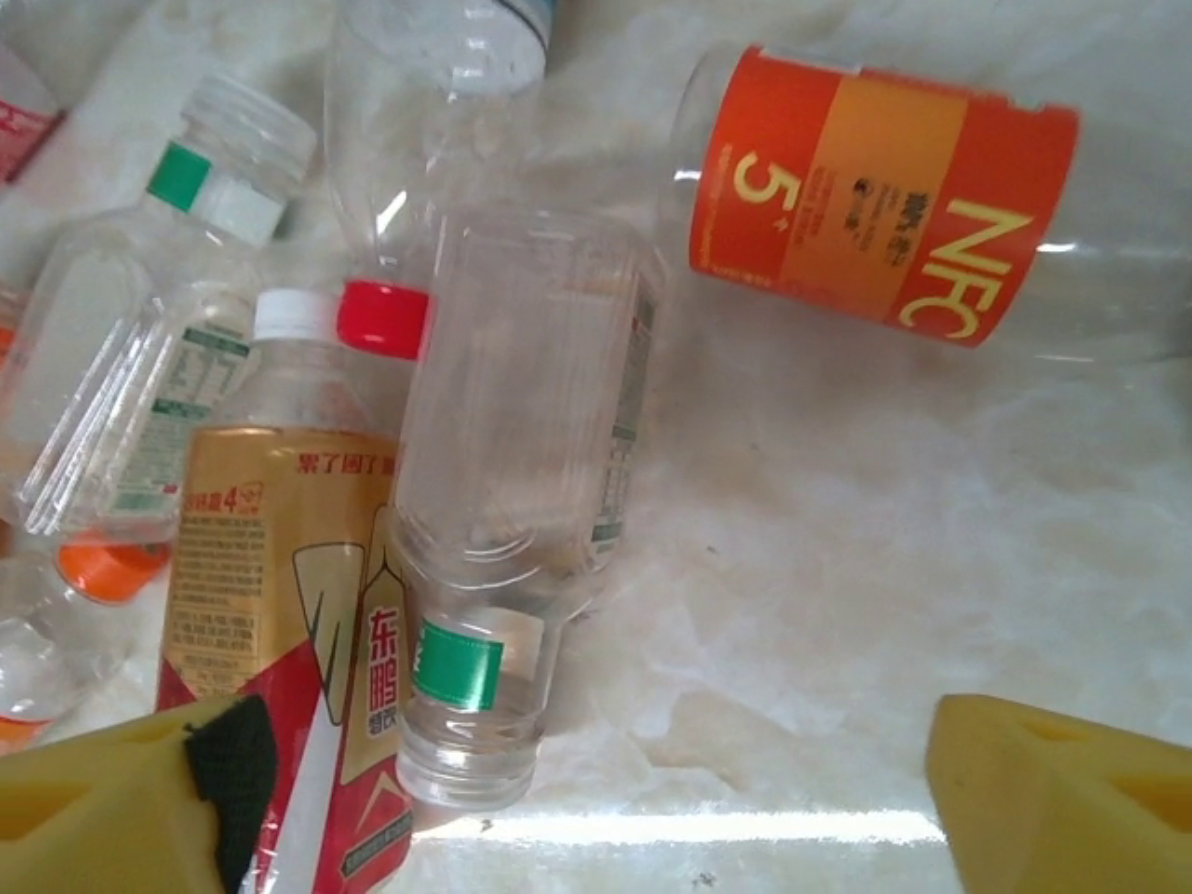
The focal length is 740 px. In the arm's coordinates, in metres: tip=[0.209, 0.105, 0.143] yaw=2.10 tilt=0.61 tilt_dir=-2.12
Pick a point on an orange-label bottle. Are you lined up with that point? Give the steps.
Orange-label bottle: pixel (885, 198)
Spot straight below the gripper: (737, 606)
Gap right in the image ~ 0.043 m
Gap up in the image ~ 0.097 m
Image right, in the arm's axes = (cos(yaw), sin(yaw)) = (cos(2.10), sin(2.10)) = (-0.505, 0.863)
Image up, in the arm's axes = (-sin(yaw), cos(yaw)) = (-0.863, -0.505)
Move = gap right * image right + gap up * image up = 0.043 * (-0.505, 0.863) + 0.097 * (-0.863, -0.505) = (-0.105, -0.012) m
New position = tip + move = (0.209, 0.105) + (-0.105, -0.012) = (0.104, 0.093) m
Distance to move = sqrt((-0.105)**2 + (-0.012)**2) = 0.106 m
Lined up (within 0.02 m)? 0.106 >= 0.02, so no
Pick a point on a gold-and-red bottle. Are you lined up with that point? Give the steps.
Gold-and-red bottle: pixel (280, 652)
Spot straight below the gripper: (737, 606)
Gap right in the image ~ -0.113 m
Gap up in the image ~ -0.009 m
Image right, in the arm's axes = (cos(yaw), sin(yaw)) = (cos(2.10), sin(2.10)) = (-0.505, 0.863)
Image up, in the arm's axes = (-sin(yaw), cos(yaw)) = (-0.863, -0.505)
Move = gap right * image right + gap up * image up = -0.113 * (-0.505, 0.863) + (-0.009) * (-0.863, -0.505) = (0.065, -0.093) m
New position = tip + move = (0.209, 0.105) + (0.065, -0.093) = (0.274, 0.012) m
Distance to move = sqrt(0.065**2 + (-0.093)**2) = 0.113 m
Lined up (within 0.02 m)? 0.113 >= 0.02, so no
